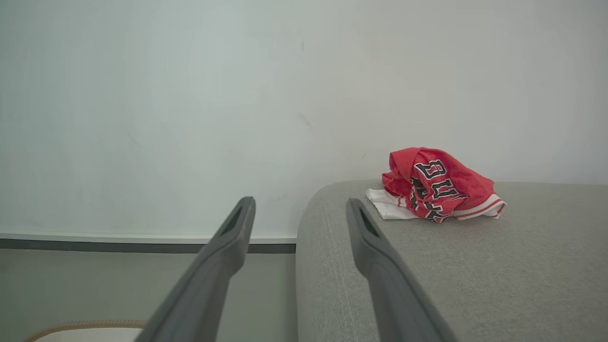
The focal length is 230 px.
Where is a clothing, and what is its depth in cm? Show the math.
Pixel: (433, 186)
Edge pixels: (435, 221), (440, 150)
Span in the image = √((440 - 435)² + (221 - 150)²) = 71 px
Actual span ≈ 10.3 cm
Depth = focal length × actual span / span in the image = 230 × 10.3 / 71 = 33.4 cm
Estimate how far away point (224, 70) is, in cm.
50.4
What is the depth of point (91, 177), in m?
0.604
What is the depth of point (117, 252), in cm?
72.4
